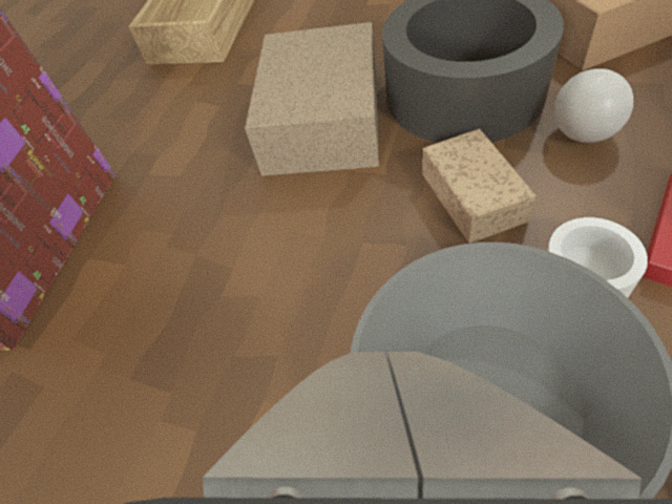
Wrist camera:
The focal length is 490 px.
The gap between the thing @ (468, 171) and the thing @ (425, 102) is 10 millimetres.
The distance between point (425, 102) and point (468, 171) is 56 millimetres.
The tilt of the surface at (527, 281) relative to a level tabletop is 62°.
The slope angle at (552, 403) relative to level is 0°.
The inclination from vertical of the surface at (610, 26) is 0°.
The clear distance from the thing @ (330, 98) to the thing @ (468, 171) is 28 millimetres.
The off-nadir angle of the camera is 37°.
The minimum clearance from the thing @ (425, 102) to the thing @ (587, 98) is 9 millimetres.
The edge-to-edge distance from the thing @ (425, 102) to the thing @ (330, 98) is 7 millimetres.
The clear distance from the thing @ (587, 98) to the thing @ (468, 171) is 44 millimetres.
